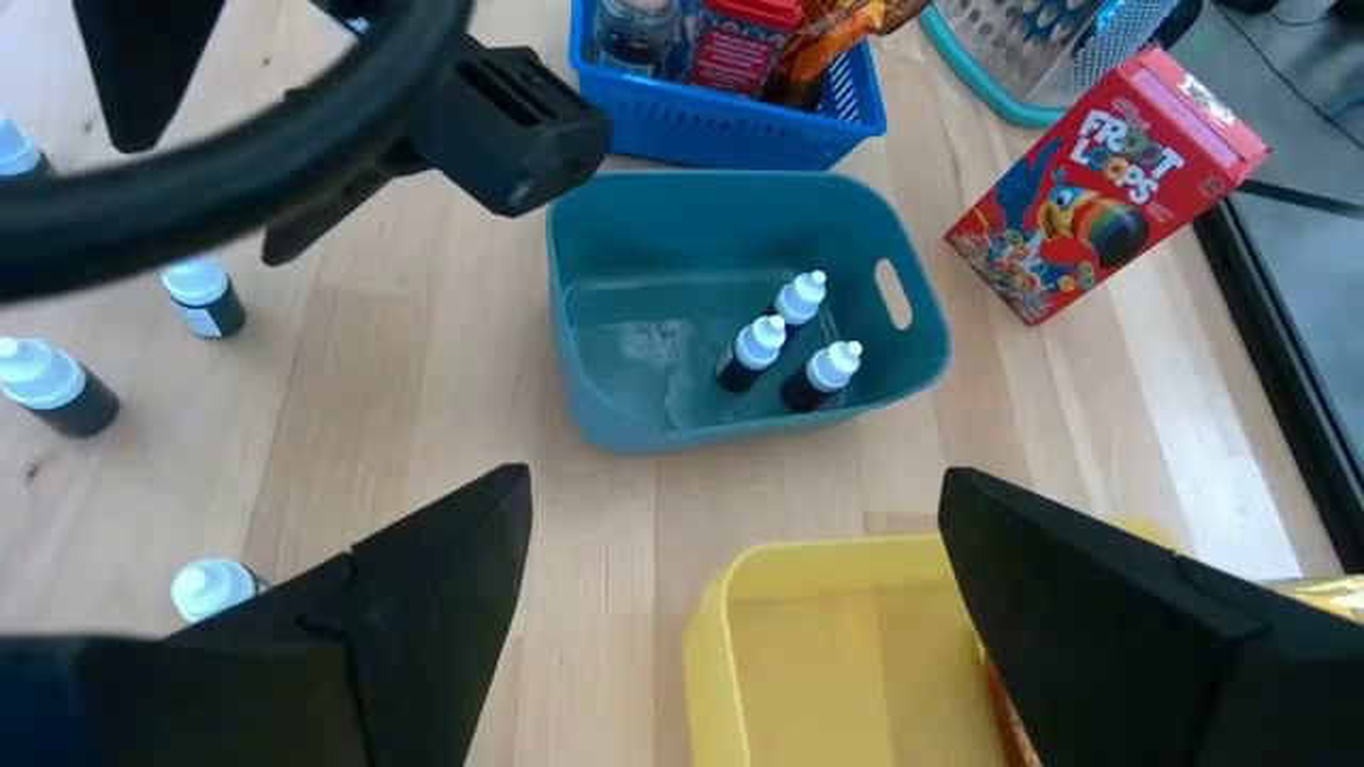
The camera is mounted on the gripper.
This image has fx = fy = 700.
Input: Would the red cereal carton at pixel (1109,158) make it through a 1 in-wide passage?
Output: No.
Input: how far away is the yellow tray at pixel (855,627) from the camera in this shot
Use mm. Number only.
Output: 277
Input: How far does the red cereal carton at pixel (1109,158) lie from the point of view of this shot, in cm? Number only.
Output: 31.0
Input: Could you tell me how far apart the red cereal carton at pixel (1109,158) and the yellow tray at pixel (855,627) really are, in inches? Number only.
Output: 9.3
